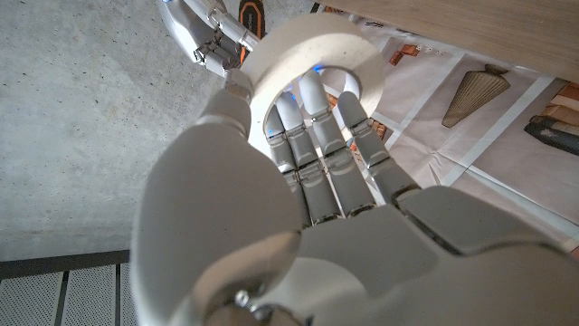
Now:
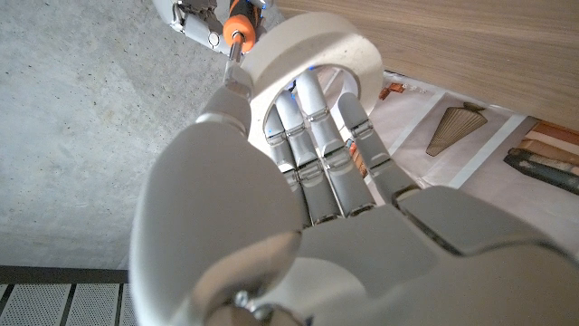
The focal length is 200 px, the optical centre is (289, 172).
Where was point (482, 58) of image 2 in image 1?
[511, 18]
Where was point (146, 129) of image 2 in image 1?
[151, 119]
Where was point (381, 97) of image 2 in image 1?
[392, 62]
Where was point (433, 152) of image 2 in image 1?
[450, 123]
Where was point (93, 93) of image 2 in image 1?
[93, 92]
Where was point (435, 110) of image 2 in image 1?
[453, 76]
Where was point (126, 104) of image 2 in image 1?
[127, 97]
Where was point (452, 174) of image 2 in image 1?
[469, 146]
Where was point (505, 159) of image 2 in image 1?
[526, 128]
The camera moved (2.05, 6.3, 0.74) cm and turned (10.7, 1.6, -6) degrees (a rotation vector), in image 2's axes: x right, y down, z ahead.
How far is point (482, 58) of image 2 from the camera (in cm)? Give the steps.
In image 1: (511, 18)
Lens distortion: small, but non-square pixels can throw off triangulation
Depth ~ 35.7 cm
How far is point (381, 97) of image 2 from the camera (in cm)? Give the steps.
In image 1: (392, 62)
Lens distortion: small, but non-square pixels can throw off triangulation
Depth ~ 58.7 cm
